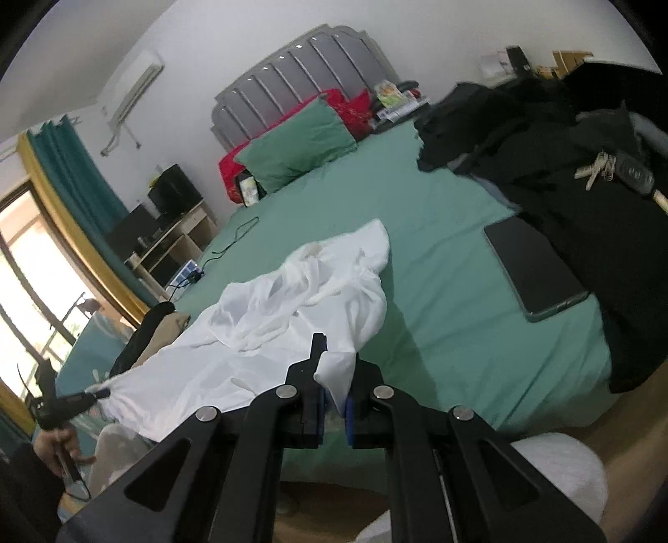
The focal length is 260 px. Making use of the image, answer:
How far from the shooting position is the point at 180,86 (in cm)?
142.5

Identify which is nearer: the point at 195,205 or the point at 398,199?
the point at 398,199

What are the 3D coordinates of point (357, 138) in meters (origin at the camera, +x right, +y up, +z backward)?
(0.118, 0.730, -1.213)

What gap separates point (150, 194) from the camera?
1.837 meters

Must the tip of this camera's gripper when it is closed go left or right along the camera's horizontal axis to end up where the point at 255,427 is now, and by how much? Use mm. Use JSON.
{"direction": "left", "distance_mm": 23}

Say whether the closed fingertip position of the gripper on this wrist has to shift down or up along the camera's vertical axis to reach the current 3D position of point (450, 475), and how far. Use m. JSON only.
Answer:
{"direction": "down", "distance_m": 0.020}

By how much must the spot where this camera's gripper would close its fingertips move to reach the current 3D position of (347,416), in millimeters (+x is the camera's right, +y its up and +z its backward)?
(3, -8, 55)

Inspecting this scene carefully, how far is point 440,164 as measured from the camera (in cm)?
48.5

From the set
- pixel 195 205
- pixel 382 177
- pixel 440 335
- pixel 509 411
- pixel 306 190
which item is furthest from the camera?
pixel 195 205

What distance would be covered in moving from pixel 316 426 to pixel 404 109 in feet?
4.589

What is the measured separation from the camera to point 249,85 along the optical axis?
1.470m

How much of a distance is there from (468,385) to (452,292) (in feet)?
0.377

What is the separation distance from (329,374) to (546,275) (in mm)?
246

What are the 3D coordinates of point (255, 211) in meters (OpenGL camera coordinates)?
(-0.426, 0.357, -1.309)

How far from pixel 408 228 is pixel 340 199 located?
0.340 m

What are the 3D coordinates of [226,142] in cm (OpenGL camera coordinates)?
(-88.7, 111.1, -178.2)

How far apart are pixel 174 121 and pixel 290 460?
2.495 meters

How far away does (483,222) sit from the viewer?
31.5 centimetres

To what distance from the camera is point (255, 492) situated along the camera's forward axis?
0.039 meters

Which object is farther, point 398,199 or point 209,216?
point 209,216

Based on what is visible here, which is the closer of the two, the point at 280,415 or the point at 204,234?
the point at 280,415

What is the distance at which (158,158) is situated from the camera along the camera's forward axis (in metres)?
1.823

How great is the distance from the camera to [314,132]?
114.9 centimetres

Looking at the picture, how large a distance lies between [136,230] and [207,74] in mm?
1425

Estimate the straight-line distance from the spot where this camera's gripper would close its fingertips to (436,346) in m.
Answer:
0.147

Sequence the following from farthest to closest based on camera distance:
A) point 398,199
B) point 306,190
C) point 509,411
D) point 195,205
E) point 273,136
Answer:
point 195,205, point 273,136, point 306,190, point 398,199, point 509,411

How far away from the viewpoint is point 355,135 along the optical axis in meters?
1.204
